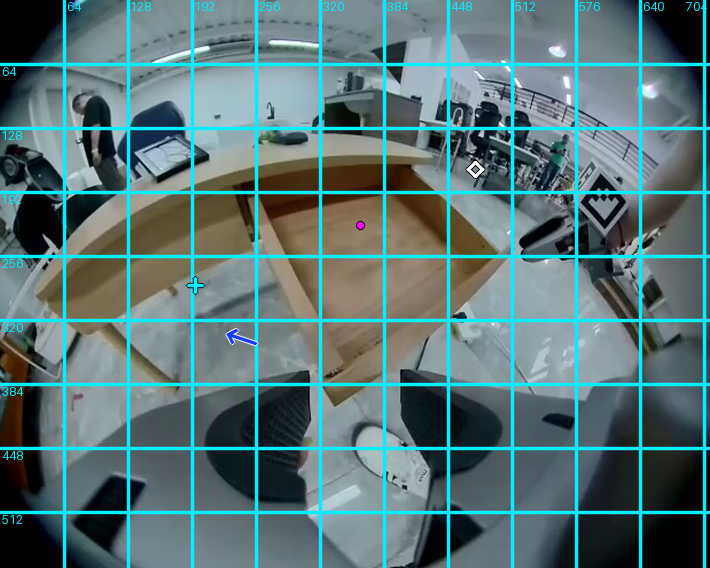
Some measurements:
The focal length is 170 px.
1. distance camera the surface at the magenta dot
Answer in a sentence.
I'd say 29.7 centimeters.
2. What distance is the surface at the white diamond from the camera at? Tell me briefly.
220.2 centimeters from the camera.
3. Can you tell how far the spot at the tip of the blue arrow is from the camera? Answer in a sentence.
The depth is 46.8 centimeters.
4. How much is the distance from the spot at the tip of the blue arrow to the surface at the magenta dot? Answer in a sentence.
The distance is about 51.7 centimeters.
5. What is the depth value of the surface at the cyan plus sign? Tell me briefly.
Around 57.7 centimeters.
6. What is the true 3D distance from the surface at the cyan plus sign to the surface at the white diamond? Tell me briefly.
About 365.2 centimeters apart.
